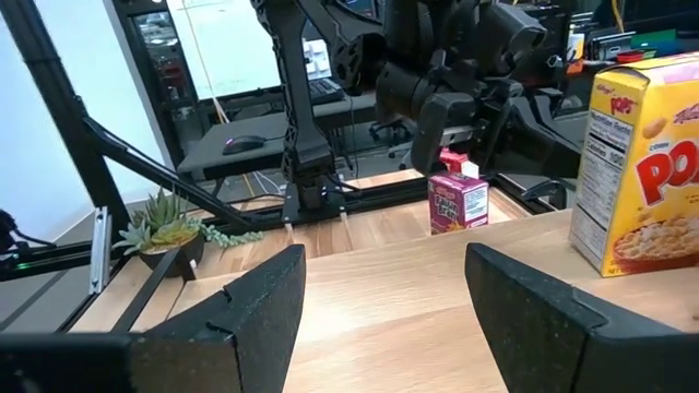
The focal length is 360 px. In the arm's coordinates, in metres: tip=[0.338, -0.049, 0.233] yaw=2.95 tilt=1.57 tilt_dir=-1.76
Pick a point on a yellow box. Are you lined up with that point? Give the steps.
Yellow box: at (644, 164)
Spot straight below the gripper: below the image
Error right in the image ≈ 0.137 m
Error up in the image ≈ 0.076 m
Image right, in the arm's axes = (cos(yaw), sin(yaw)) = (cos(2.95), sin(2.95)) = (-0.982, 0.190)
Image up, in the arm's axes = (-sin(yaw), cos(yaw)) = (-0.190, -0.982)
Move = error right * image right + error up * image up = 0.137 * (-0.982, 0.190) + 0.076 * (-0.190, -0.982) = (-0.149, -0.049) m
New position = tip + move = (0.338, -0.049) + (-0.149, -0.049) = (0.189, -0.098) m
Length of the move = sqrt((-0.149)^2 + (-0.049)^2) = 0.157 m
Lined up (within 0.02 m)? 0.157 >= 0.02, so no
